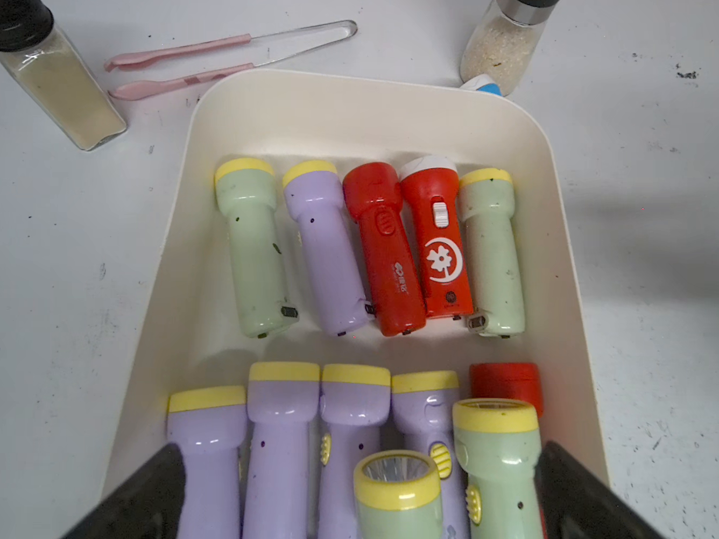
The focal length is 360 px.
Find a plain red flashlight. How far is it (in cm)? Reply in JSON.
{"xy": [368, 184], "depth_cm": 27.2}
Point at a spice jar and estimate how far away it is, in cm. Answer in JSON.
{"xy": [10, 18], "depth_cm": 22.6}
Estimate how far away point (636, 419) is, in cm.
27.4
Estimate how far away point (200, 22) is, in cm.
37.7
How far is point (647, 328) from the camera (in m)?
0.30
